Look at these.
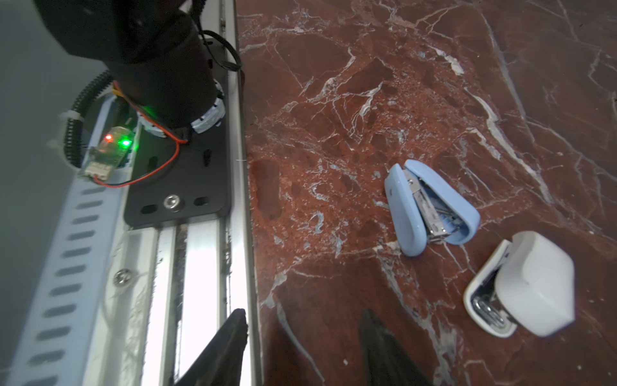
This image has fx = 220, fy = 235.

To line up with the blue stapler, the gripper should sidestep right.
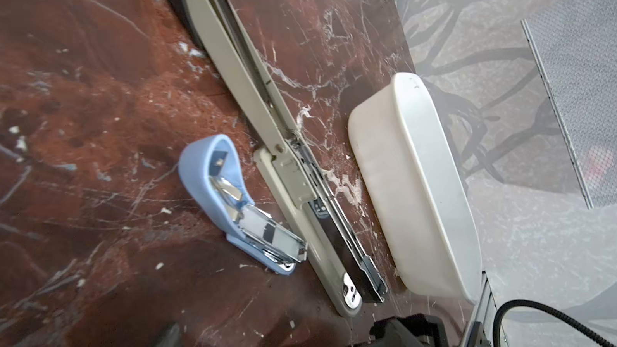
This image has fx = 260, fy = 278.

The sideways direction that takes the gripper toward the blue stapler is left.
